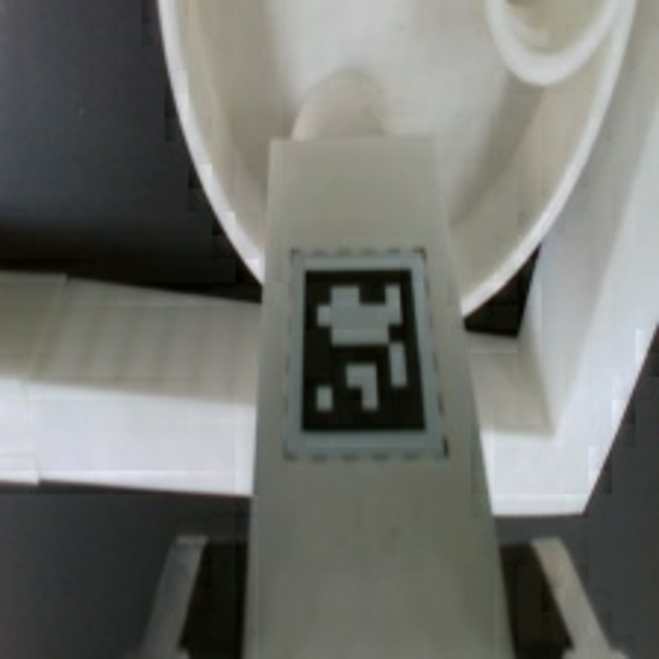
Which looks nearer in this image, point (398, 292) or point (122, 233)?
point (398, 292)

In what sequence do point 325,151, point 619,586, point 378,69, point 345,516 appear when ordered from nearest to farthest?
point 345,516, point 325,151, point 378,69, point 619,586

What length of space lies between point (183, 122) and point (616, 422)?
0.134m

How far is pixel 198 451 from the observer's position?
0.133 m

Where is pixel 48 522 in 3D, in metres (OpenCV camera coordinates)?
(-0.109, 0.042, 0.177)

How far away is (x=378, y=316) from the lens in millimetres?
78

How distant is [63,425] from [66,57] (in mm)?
56

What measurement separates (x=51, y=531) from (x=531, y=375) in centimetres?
17.8

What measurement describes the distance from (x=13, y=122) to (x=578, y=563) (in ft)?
0.771

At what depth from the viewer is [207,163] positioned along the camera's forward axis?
107 mm

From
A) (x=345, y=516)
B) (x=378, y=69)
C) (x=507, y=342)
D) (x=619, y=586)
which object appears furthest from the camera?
(x=619, y=586)

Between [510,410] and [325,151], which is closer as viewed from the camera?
[325,151]

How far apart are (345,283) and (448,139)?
0.066m

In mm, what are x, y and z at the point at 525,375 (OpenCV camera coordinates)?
(62, 9, 152)

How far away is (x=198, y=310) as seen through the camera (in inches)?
5.72

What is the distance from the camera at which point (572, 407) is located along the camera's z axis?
5.52 inches

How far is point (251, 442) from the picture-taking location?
13.3cm

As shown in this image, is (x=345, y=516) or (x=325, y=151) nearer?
(x=345, y=516)

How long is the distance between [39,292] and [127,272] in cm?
2.4

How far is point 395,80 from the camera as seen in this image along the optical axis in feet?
0.417

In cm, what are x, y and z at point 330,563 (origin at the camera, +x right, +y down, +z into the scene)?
(0.0, 1.9, 6.4)

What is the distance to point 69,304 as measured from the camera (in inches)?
5.44

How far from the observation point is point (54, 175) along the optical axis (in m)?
0.136
